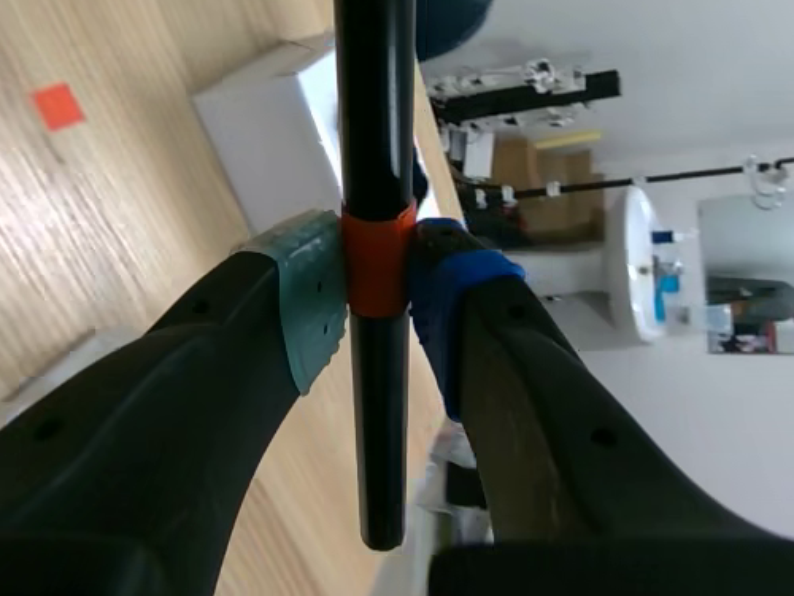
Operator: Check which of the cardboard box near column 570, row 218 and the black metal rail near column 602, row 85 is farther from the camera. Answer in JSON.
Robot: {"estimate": "cardboard box"}
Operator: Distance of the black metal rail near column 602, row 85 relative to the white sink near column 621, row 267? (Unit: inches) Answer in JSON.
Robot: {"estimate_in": 28.1}
